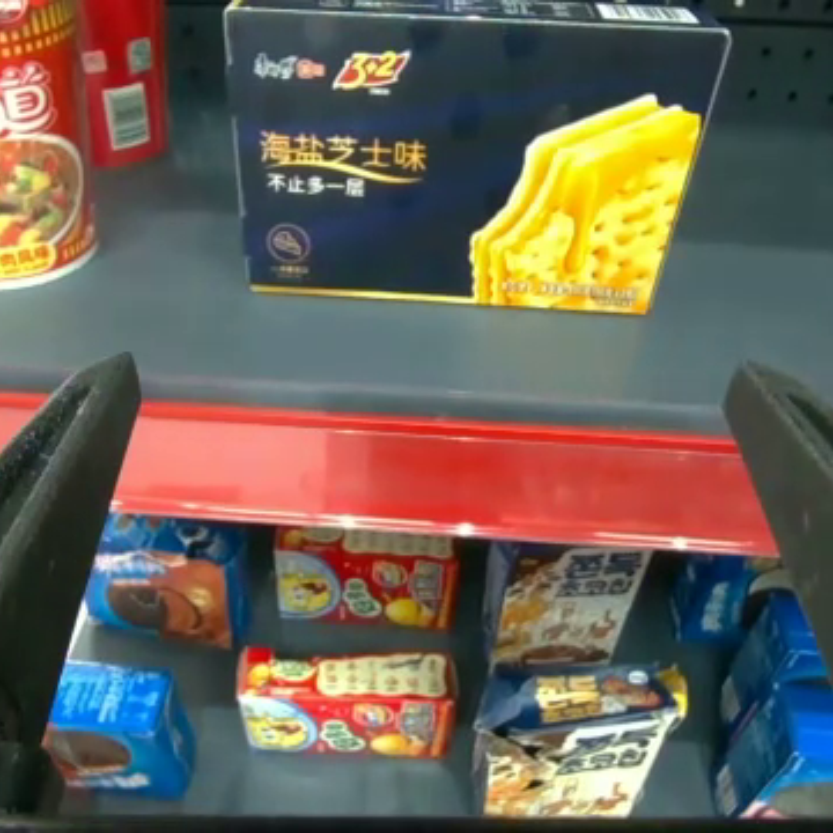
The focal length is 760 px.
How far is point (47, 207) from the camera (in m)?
0.279
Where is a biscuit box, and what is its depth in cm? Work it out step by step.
Pixel: (468, 130)
Edge pixels: (234, 136), (692, 162)
Apparent size = sqrt((692 - 234)^2 + (162 - 136)^2) = 459 px
Actual size: about 15.0 cm
Distance = focal length * actual size / apparent size = 760 * 15.0 / 459 = 24.8 cm
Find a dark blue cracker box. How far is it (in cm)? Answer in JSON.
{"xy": [119, 739], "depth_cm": 47.9}
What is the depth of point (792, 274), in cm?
30.7
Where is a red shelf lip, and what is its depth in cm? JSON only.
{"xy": [612, 487], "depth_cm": 23.7}
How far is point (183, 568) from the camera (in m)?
0.564
